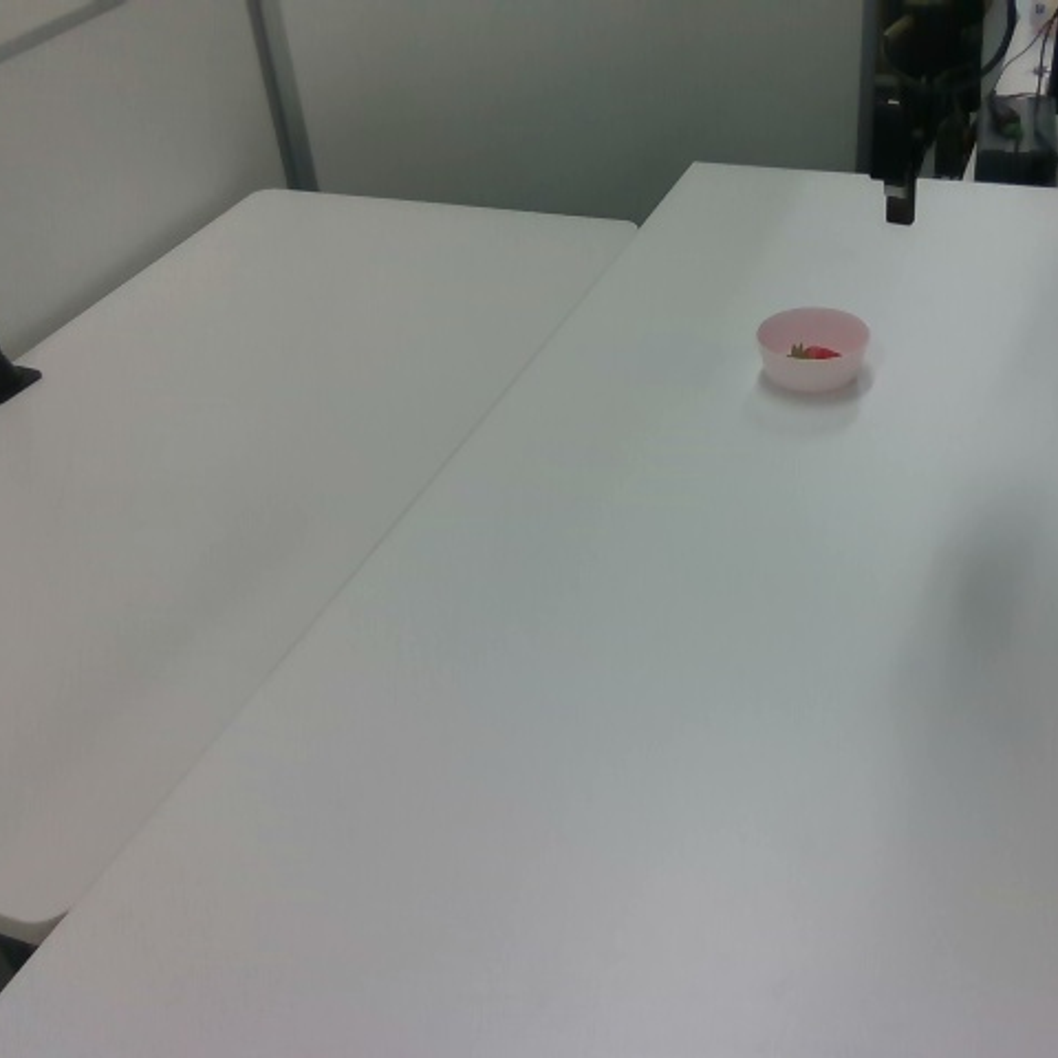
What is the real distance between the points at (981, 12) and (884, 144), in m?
0.11
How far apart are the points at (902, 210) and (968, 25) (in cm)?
14.0
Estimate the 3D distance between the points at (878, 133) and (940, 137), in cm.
12.4
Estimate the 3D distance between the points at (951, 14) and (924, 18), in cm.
1.8
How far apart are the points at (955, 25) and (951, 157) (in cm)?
15.1
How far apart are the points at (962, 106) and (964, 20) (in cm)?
9.4
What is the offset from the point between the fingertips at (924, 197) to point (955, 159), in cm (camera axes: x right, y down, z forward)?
2.9, -3.4, 1.5
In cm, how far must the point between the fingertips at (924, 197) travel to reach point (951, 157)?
4.7
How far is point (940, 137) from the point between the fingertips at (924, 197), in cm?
5.4
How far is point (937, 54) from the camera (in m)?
0.97
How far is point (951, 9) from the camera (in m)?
0.96
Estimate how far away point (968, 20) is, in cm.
96.3
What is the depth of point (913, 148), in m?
1.01
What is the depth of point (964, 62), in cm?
98.1
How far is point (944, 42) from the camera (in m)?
0.97
